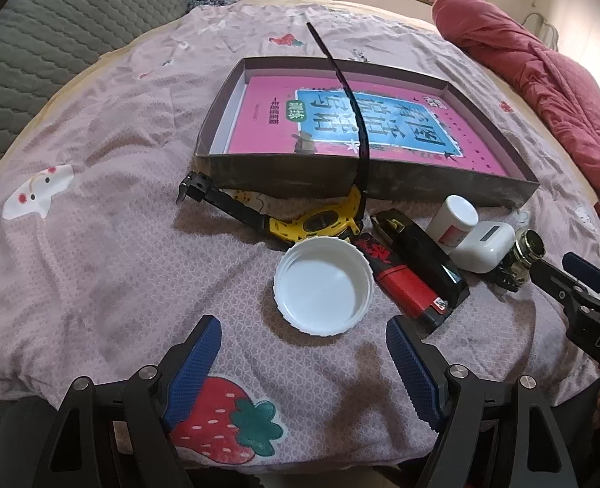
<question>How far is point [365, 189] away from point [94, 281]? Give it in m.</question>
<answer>about 0.186m</answer>
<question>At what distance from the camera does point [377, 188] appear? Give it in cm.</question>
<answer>about 17.7cm</answer>
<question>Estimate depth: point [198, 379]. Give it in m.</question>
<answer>about 0.086m</answer>
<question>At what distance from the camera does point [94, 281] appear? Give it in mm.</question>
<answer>about 134mm</answer>
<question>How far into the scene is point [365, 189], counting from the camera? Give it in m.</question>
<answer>about 0.145m</answer>
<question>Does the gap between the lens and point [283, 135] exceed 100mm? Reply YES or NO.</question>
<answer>YES</answer>
